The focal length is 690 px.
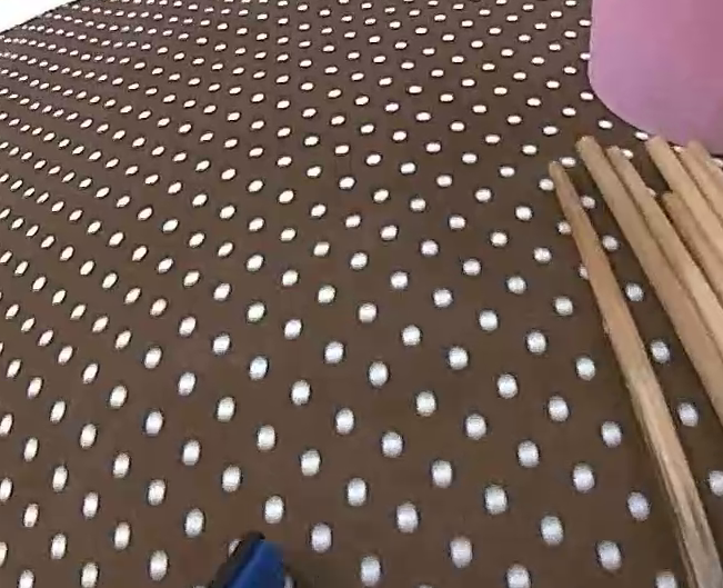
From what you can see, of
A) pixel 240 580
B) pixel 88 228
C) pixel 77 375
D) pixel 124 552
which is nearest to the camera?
pixel 240 580

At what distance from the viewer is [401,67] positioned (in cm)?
22.8

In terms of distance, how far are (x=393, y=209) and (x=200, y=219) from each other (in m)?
0.056

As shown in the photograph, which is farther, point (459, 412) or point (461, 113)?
point (461, 113)

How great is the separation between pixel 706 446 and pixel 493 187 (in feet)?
0.294

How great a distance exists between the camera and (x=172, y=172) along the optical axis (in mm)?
210

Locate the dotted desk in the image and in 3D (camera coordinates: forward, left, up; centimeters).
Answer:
[162,282], at (17.9, 5.4, 0.4)

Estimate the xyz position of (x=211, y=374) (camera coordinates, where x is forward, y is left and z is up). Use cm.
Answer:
(15.8, 3.6, -1.8)

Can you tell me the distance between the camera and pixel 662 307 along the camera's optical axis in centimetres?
14.8

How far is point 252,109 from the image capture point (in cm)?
22.5

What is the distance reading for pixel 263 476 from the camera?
13.9cm

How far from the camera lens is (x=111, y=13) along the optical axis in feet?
1.043

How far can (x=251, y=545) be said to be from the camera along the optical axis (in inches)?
4.34

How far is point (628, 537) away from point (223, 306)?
10.9 centimetres

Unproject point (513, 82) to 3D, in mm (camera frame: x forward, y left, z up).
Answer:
(212, -47, 70)

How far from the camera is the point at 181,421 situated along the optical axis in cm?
15.1

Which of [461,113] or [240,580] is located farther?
[461,113]

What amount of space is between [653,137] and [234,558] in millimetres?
156
